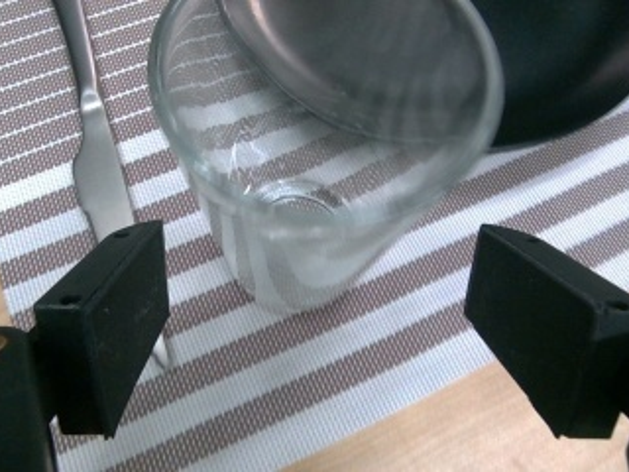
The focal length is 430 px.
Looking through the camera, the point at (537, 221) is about 19.2 cm away.
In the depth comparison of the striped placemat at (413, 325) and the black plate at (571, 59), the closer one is the striped placemat.
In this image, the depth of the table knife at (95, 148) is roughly 18.3 cm.
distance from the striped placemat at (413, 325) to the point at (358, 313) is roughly 2.2 cm
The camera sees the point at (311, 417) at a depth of 15.9 cm.
